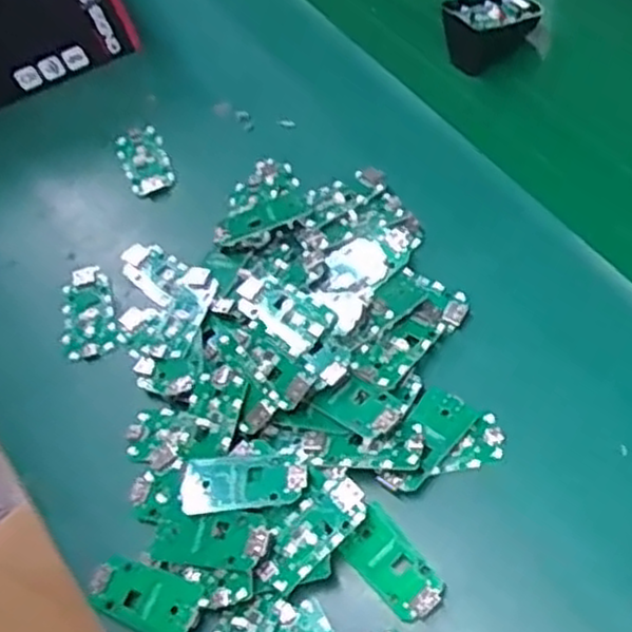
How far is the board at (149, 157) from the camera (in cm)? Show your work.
Edges: (131, 128), (158, 194)
Real span: about 4.9 cm
Span in the image = sqrt((158 - 131)^2 + (194 - 128)^2) = 71 px
Focal length: about 780 px
Distance = focal length * real span / span in the image = 780 * 4.9 / 71 = 53.8 cm
